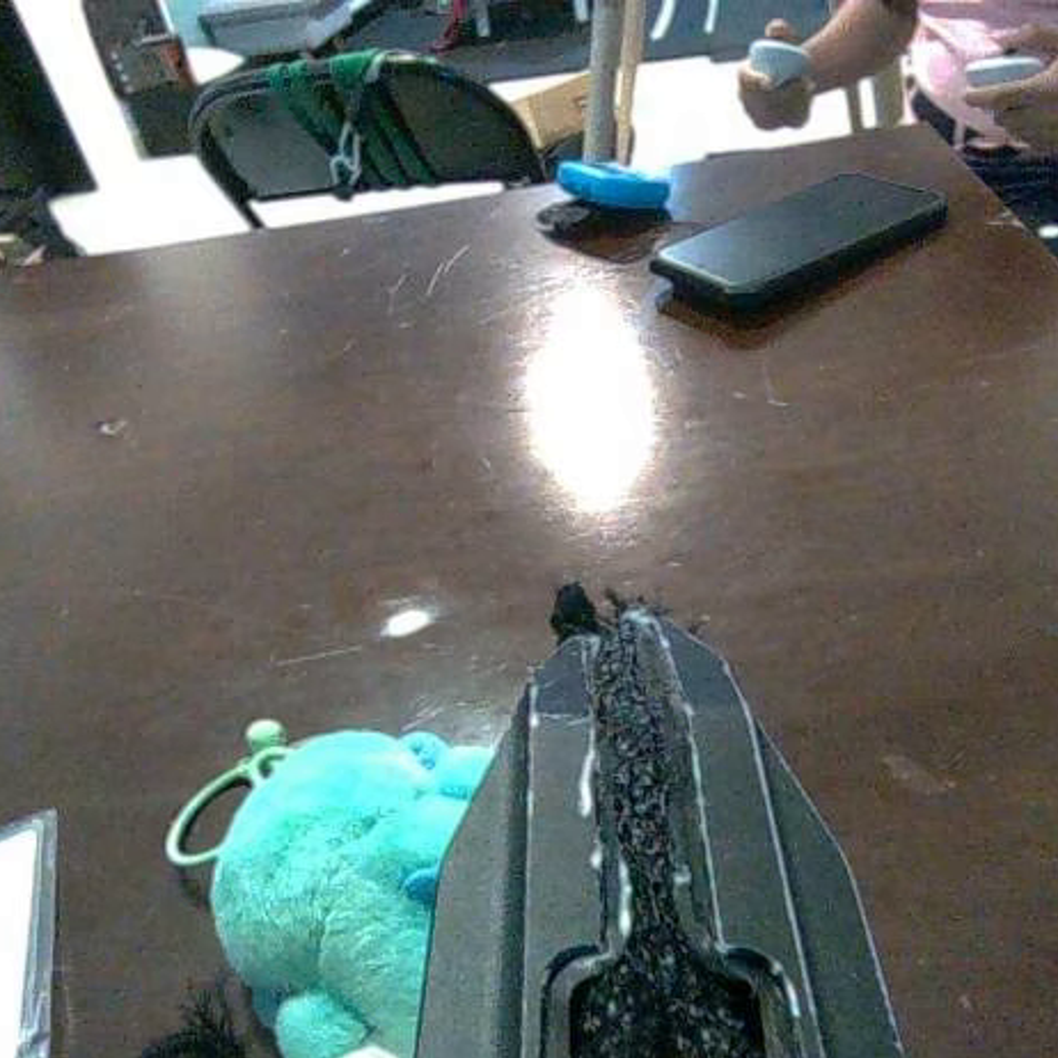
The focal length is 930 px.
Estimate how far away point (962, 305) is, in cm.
43.4
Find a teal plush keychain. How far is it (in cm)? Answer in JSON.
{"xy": [326, 880], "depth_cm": 21.7}
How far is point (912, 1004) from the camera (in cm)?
21.0
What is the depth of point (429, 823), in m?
0.222
